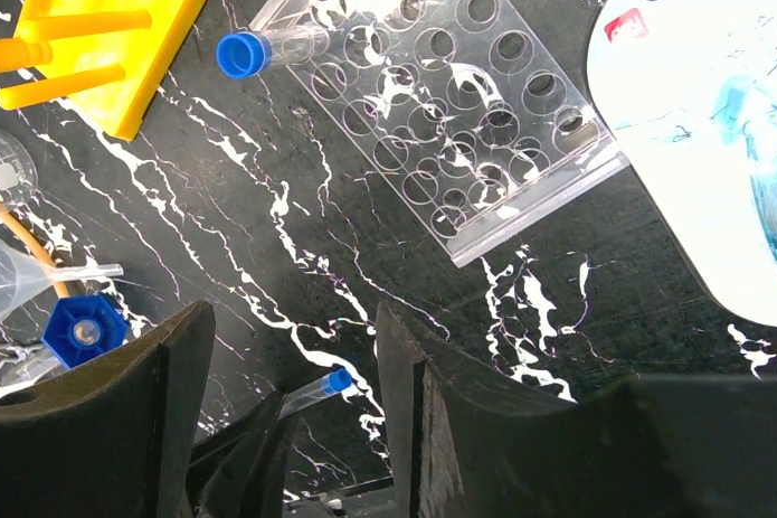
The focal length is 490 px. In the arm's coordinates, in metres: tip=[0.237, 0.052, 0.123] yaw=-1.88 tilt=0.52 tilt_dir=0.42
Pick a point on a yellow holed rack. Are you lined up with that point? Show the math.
Yellow holed rack: at (101, 31)
Where the gripper would land: (379, 189)
Error right in the picture ≈ -0.111 m
Error up in the picture ≈ 0.074 m
Picture right, in the arm's axes = (cos(yaw), sin(yaw)) = (cos(-1.88), sin(-1.88)) = (-0.304, -0.953)
Picture up, in the arm's axes = (-sin(yaw), cos(yaw)) = (0.953, -0.304)
Move = error right · picture right + error up · picture up = -0.111 · (-0.304, -0.953) + 0.074 · (0.953, -0.304) = (0.104, 0.083) m
Goal = tip + move = (0.237, 0.052) + (0.104, 0.083) = (0.341, 0.135) m
Length of the move = √(0.104² + 0.083²) = 0.133 m
Lined up (within 0.02 m)? 0.133 ≥ 0.02, so no
